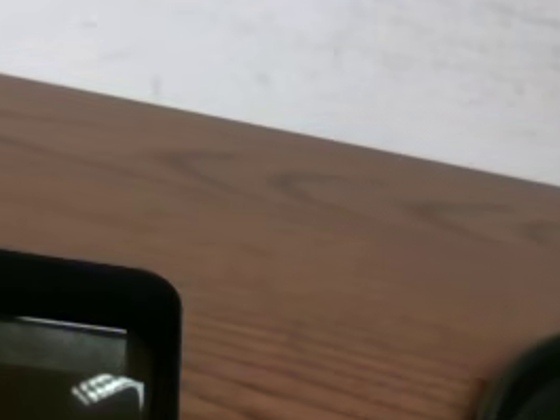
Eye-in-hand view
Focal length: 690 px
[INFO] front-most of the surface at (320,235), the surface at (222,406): The surface at (222,406).
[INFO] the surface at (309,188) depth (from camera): 21 inches.
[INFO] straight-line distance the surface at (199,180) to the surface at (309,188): 3 inches.
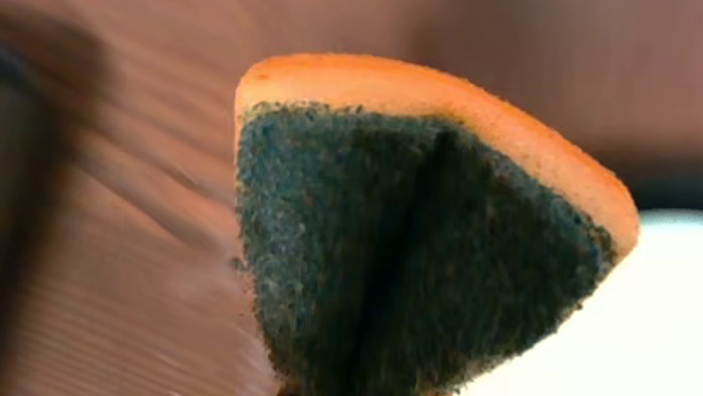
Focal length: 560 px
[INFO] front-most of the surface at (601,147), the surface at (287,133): The surface at (287,133).
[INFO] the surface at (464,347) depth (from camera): 3 inches.
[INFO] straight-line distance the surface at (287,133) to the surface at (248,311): 7 inches.
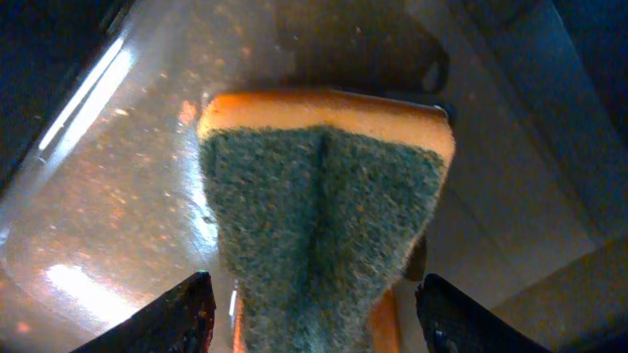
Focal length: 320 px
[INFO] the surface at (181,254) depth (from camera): 4 inches.
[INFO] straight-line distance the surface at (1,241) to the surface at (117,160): 2 inches.
